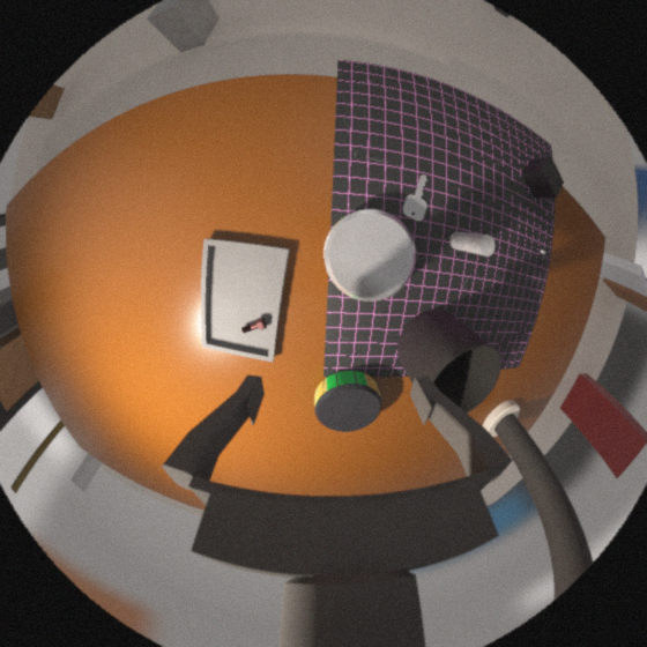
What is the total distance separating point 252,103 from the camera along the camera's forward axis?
14.9 centimetres

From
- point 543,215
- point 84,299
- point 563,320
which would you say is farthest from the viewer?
point 563,320

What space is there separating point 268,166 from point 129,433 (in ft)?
2.06

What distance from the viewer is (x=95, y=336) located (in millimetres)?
254

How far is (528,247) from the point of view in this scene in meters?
0.21

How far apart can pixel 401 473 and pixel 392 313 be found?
376 mm

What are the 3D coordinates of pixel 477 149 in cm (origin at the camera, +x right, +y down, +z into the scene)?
(18.4, -20.8, 16.4)

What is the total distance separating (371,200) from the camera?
7.80 inches

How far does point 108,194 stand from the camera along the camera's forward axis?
0.17m

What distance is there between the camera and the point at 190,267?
22.1 cm

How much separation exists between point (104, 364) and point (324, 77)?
56.0 cm

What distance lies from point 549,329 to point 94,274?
778mm

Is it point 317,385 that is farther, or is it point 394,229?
point 317,385

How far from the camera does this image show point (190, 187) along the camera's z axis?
184mm

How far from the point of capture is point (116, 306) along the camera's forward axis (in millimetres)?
235

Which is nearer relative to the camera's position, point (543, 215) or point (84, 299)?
point (543, 215)

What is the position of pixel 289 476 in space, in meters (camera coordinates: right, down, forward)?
(-0.070, 0.314, 0.383)

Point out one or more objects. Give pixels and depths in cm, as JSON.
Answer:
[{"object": "tray", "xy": [242, 296], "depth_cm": 23.3}, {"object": "cylinder", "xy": [473, 243], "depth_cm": 17.1}, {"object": "can", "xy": [370, 254], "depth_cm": 18.7}, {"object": "mug", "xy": [439, 347], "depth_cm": 18.4}, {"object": "cube", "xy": [533, 183], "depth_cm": 16.0}, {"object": "bolt", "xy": [254, 325], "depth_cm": 23.6}]
